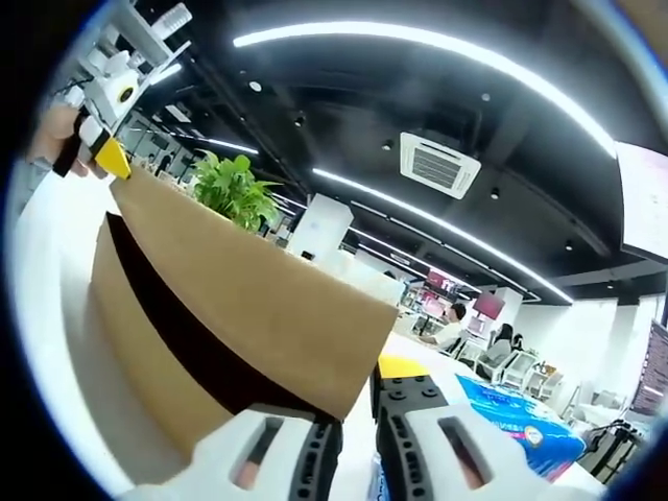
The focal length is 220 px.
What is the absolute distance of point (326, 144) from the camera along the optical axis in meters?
3.177

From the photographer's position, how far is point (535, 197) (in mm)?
1913

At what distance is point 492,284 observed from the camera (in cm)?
471.4

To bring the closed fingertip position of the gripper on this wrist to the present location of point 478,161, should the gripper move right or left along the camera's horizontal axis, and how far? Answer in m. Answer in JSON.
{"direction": "right", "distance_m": 1.299}

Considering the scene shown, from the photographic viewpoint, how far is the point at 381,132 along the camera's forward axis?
7.941 feet

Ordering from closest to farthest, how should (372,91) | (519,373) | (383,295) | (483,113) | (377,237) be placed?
(383,295), (483,113), (372,91), (519,373), (377,237)

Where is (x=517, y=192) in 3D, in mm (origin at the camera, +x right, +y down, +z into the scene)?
(2024, -759, 2067)

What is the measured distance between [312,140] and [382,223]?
2.510 meters

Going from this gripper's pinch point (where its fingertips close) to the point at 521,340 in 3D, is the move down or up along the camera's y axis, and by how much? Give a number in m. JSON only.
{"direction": "down", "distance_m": 1.334}

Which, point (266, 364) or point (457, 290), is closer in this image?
point (266, 364)

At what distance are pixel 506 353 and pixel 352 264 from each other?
247.9 centimetres

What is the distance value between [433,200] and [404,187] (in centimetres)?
52.5

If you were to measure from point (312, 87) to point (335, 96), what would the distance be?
318 millimetres

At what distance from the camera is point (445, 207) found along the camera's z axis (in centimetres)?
332.2

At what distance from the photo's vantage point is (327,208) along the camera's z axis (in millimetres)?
5122

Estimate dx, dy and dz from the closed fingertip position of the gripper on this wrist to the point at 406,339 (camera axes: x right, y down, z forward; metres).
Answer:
(0.243, 0.345, 0.829)

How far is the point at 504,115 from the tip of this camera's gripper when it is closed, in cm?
222.2

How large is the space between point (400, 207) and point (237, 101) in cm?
362.9

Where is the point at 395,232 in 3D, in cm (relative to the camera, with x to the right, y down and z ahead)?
(97.7, -50.4, 494.5)

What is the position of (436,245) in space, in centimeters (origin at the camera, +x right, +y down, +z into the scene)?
(194.7, -19.6, 481.6)

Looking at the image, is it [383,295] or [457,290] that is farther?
[457,290]

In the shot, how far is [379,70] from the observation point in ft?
5.032

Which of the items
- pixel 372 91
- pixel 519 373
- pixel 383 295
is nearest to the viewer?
pixel 383 295

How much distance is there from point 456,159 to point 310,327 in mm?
2496

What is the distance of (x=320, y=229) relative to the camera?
5.043 m

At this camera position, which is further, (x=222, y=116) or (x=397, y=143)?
(x=222, y=116)

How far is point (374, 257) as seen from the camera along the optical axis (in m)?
4.959
